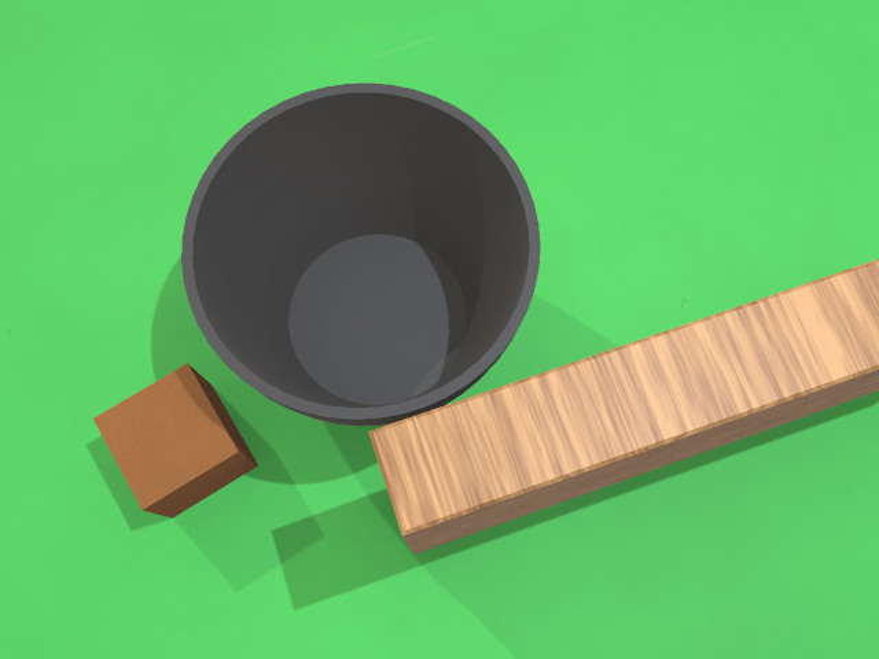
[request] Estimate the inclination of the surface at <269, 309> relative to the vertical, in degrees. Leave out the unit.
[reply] 17
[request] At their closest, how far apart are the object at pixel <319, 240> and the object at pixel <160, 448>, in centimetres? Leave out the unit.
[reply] 1.6
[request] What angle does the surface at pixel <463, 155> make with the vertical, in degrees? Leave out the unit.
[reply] 7
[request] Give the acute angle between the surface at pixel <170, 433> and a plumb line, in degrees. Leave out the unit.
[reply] 90
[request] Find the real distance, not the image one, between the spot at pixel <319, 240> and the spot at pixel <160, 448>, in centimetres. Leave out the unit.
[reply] 8.1
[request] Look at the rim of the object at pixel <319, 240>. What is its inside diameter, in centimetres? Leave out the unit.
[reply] 8.2
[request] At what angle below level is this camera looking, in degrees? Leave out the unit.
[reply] 74
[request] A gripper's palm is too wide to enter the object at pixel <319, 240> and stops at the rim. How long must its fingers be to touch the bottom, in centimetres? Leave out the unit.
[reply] 6.5
